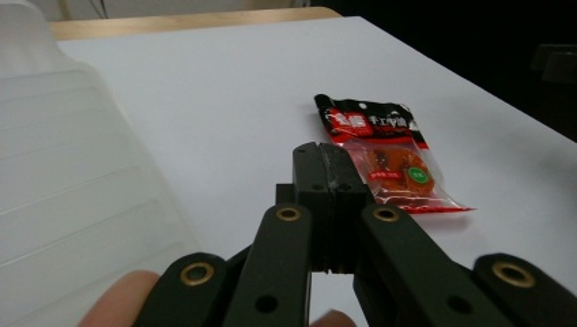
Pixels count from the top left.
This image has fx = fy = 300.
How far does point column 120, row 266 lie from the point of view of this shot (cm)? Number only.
17.1
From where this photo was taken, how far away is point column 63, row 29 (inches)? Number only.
14.9
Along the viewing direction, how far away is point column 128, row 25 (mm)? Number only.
419
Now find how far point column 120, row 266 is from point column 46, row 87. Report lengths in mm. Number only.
134
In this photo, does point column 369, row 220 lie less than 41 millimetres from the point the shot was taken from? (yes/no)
No
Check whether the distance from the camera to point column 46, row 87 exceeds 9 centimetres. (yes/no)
Yes
